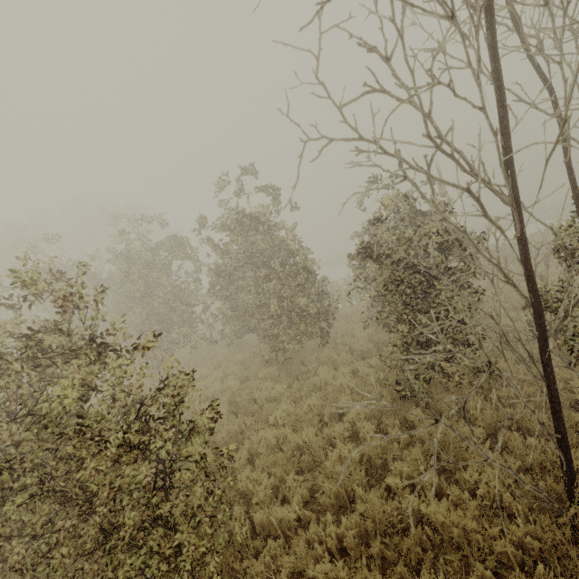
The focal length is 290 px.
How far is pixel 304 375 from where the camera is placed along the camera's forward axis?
956 centimetres

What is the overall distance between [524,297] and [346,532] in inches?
154

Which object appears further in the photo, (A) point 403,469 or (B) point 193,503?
(A) point 403,469

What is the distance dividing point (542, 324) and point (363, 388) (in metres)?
5.06

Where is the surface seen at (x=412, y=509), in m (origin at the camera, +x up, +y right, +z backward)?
(-3.19, 1.79, -4.19)

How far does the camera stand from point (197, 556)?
326cm

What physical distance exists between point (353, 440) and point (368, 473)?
1.13 meters

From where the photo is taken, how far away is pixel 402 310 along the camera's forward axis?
624 centimetres

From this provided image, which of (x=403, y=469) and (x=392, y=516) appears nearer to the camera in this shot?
(x=392, y=516)

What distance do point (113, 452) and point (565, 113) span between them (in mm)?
4860

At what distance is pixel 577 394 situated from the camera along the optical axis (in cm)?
545

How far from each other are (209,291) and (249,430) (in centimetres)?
571

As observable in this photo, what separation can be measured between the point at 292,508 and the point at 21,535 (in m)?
3.56

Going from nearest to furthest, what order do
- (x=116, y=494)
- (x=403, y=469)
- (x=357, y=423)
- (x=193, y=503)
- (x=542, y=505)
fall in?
(x=116, y=494) < (x=193, y=503) < (x=542, y=505) < (x=403, y=469) < (x=357, y=423)

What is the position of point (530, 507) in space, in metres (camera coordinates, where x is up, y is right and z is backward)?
(-2.94, 3.24, -3.89)

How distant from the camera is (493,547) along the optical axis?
3387 millimetres

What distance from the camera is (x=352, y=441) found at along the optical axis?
625cm

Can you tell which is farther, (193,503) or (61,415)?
(193,503)

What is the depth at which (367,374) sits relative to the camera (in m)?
8.83

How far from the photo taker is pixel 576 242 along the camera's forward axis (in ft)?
13.0

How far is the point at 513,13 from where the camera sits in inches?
150

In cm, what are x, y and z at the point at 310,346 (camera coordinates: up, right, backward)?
(-239, 90, -1226)

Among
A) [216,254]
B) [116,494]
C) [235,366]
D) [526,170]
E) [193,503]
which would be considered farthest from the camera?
[526,170]
